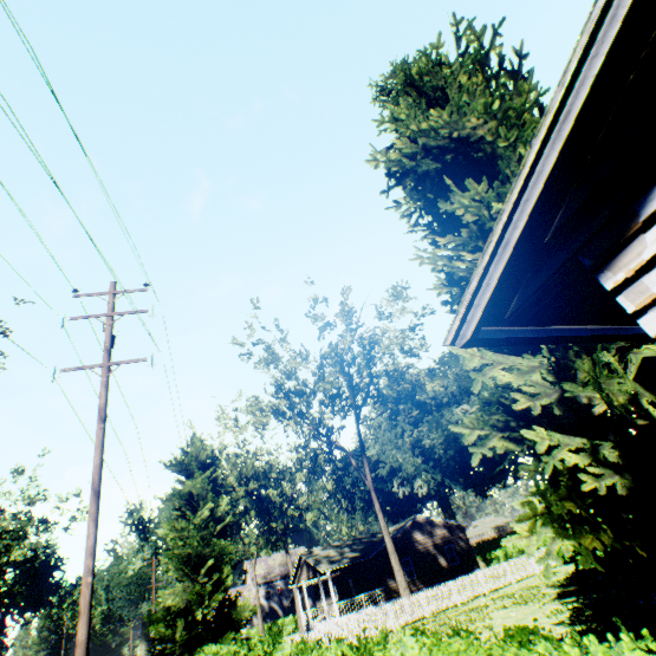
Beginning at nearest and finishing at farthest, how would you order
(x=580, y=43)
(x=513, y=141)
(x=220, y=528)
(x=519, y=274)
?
1. (x=580, y=43)
2. (x=519, y=274)
3. (x=513, y=141)
4. (x=220, y=528)

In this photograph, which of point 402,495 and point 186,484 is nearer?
point 186,484

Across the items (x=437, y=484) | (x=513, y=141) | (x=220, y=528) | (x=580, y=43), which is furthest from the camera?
(x=437, y=484)

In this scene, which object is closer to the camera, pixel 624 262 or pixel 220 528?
pixel 624 262

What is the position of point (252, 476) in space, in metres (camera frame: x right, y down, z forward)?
(-10.38, 20.48, 52.19)

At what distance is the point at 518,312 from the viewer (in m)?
3.94

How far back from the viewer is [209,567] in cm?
2649

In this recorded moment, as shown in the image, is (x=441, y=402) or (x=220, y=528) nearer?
(x=220, y=528)

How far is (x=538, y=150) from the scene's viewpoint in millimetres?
3026

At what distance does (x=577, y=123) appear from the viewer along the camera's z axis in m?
2.86

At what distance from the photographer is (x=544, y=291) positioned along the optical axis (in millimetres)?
3727

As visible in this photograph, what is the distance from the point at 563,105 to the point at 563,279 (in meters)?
1.52

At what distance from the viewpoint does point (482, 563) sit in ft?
149

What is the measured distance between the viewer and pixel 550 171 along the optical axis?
302cm

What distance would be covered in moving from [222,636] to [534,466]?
2605 cm

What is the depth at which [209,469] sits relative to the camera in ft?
102

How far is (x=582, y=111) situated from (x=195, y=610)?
101ft

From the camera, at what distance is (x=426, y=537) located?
120ft

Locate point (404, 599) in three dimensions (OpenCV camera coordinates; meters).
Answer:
(5.14, 18.15, 25.51)

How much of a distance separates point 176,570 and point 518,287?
104ft

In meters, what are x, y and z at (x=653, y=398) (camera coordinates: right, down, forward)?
(5.31, 1.16, 6.23)

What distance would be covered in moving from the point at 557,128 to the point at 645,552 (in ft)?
28.0

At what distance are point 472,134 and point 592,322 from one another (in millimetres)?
9193
